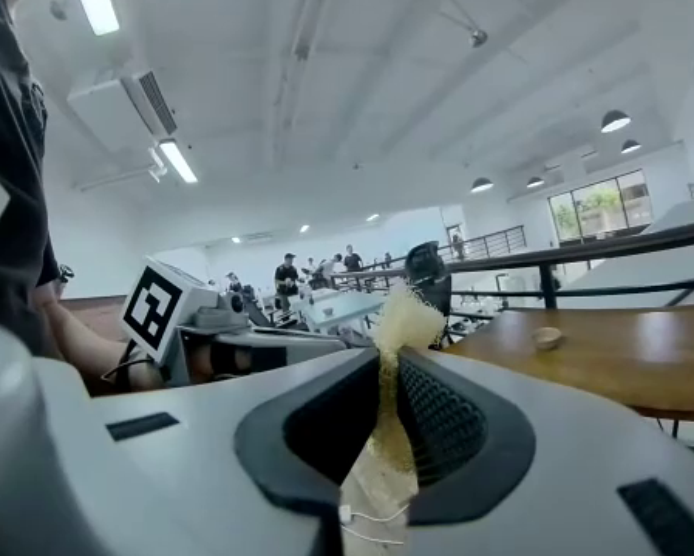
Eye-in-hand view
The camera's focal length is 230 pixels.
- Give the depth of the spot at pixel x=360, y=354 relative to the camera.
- 0.11 metres
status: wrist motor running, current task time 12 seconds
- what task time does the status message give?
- the status message gives a task time of 12 seconds.
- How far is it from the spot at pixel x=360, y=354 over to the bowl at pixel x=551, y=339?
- 0.90 metres
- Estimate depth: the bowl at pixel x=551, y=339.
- 0.64 metres
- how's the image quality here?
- bright but a bit soft and blurry
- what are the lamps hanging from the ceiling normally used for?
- they're used to light up the room.
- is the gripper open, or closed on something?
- it looks closed around a yellowish, mesh-like item.
